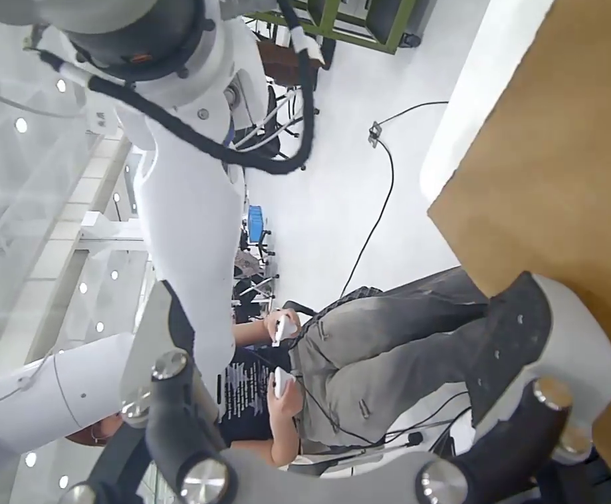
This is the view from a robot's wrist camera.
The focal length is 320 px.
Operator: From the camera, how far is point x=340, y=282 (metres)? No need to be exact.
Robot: 2.3
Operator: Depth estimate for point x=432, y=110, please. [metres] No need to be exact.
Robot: 1.3
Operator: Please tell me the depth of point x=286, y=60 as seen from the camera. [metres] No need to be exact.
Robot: 2.3
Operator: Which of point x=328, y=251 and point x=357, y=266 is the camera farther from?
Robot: point x=328, y=251
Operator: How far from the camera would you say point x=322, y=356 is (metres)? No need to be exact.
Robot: 0.9
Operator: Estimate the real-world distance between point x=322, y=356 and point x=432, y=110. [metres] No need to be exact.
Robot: 1.1
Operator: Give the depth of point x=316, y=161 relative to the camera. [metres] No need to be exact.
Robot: 2.8
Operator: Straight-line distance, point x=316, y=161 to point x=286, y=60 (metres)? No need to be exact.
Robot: 0.8
